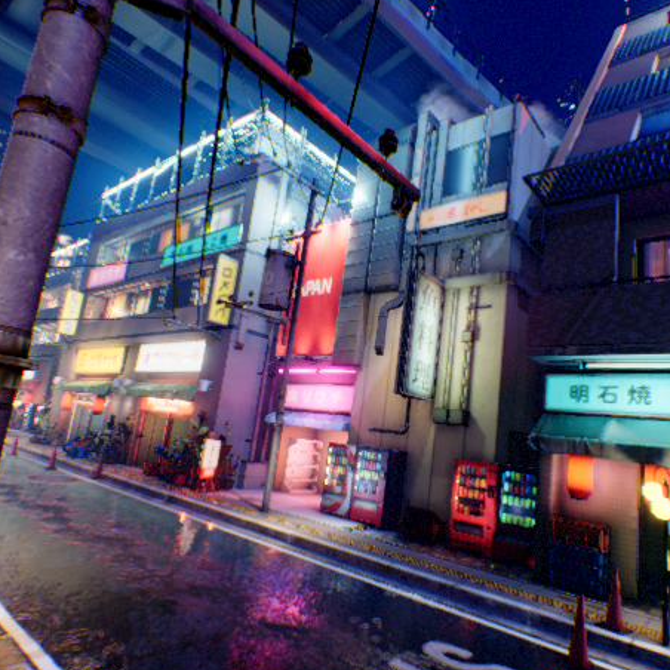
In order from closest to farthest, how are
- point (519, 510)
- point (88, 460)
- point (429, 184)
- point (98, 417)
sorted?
point (519, 510)
point (429, 184)
point (88, 460)
point (98, 417)

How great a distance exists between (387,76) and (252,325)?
68.2 feet

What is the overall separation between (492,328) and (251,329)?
30.7 feet

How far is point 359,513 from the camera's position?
12.9 m

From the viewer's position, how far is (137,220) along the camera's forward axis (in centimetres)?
2611

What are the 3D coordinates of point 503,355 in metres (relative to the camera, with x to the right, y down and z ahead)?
(4.51, 0.54, 12.24)

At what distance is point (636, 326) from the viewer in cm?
756

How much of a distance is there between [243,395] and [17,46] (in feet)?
102

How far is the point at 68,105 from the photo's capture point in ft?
6.22

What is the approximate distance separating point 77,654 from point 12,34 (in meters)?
40.4

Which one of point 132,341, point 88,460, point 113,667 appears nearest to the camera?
point 113,667

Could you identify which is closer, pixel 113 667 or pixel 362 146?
pixel 362 146

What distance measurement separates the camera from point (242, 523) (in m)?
11.9

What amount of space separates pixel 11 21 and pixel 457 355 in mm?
37028

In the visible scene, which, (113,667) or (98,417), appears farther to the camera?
(98,417)

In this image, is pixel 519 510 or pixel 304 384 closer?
pixel 519 510

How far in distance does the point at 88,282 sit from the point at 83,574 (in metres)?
24.8

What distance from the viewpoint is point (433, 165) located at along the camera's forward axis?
49.7 feet

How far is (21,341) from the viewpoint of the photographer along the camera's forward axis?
1745mm

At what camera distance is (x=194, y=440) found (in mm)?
16793

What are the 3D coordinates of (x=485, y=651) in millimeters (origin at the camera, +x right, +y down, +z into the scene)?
(1942, 4059, 5756)

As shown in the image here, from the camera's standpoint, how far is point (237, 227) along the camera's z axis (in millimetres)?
19011

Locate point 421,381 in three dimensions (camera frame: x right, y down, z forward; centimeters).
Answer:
(239, 127, 1261)
